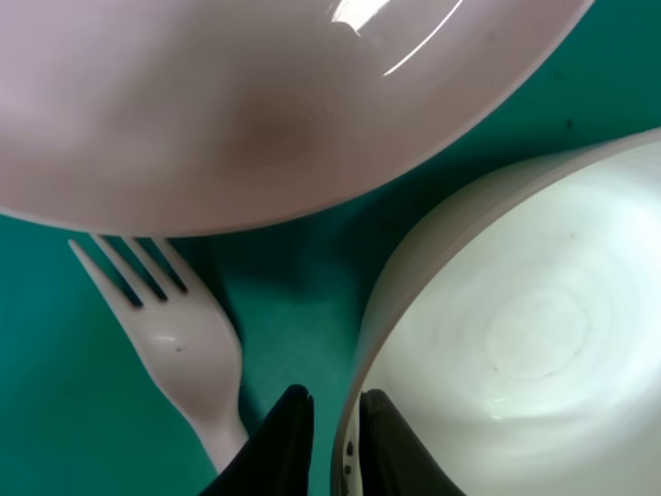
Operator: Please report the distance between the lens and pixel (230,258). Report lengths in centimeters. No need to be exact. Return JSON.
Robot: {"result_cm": 11}
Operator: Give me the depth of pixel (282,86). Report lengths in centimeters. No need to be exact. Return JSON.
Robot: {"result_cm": 10}
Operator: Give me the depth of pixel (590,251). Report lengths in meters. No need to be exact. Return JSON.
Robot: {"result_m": 0.11}
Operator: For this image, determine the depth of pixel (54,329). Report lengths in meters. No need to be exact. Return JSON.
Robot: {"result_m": 0.12}
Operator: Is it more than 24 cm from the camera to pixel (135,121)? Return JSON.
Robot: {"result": false}
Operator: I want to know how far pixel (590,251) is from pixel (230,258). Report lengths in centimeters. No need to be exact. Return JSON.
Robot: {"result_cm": 9}
